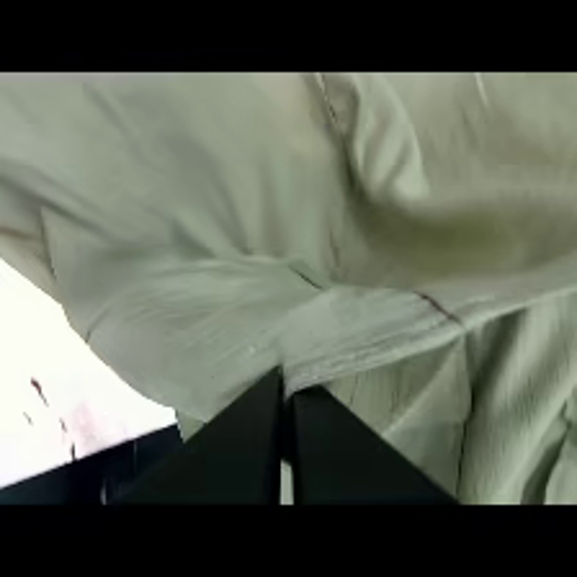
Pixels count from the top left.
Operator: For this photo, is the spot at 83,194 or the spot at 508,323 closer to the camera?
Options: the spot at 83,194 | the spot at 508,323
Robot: the spot at 83,194
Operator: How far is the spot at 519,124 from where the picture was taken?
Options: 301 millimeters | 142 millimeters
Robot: 301 millimeters
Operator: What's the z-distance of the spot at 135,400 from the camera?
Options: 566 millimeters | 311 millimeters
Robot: 311 millimeters
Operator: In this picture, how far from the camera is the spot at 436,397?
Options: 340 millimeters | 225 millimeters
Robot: 340 millimeters
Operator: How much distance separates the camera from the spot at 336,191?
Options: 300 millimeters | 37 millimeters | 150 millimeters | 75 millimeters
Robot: 300 millimeters
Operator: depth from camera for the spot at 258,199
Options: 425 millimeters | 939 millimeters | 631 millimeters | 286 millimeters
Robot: 286 millimeters
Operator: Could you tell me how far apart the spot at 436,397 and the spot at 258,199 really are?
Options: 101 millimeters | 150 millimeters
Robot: 150 millimeters
